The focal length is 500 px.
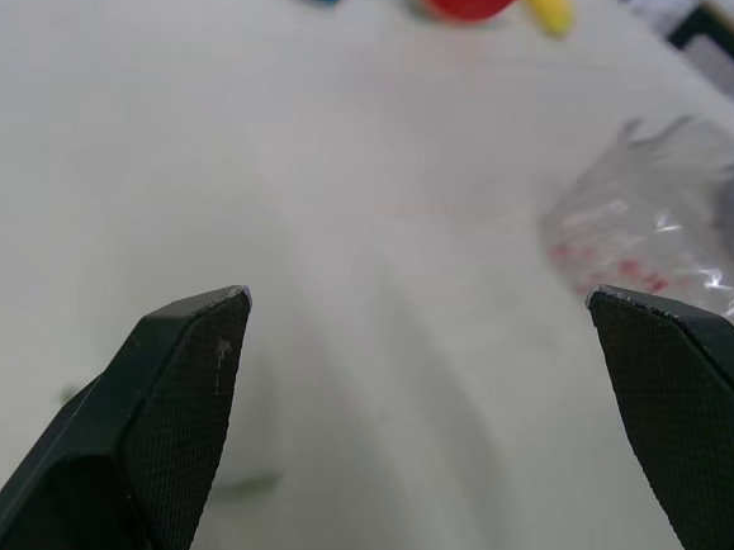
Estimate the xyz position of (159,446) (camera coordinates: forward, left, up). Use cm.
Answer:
(6.3, 2.6, -2.2)

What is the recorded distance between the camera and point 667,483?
0.074 metres

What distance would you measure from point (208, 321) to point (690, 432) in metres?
0.073

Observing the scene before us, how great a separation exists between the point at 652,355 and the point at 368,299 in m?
0.140

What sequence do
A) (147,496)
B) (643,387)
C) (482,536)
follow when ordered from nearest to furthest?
1. (147,496)
2. (643,387)
3. (482,536)

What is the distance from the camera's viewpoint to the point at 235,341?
92 mm

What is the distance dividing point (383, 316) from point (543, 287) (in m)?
0.106

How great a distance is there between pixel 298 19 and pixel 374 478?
0.952 ft

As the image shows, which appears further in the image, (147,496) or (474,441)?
(474,441)

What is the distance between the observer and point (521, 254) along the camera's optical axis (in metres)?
0.278

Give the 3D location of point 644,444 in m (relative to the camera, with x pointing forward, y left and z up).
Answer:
(0.081, -0.045, -0.028)

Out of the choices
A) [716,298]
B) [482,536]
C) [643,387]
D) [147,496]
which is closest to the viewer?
[147,496]

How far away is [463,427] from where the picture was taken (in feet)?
0.634

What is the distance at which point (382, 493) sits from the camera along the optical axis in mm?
164

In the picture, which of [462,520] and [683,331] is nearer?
[683,331]

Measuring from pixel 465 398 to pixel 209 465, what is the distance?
0.141 m

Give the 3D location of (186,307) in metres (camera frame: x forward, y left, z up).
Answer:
(0.082, 0.029, -0.005)

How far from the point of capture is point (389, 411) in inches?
7.26

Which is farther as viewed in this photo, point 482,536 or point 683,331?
point 482,536

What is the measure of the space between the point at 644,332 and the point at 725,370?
0.017 m

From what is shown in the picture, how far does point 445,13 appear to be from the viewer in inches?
16.70

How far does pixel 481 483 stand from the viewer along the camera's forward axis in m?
0.182

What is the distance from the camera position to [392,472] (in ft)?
0.558
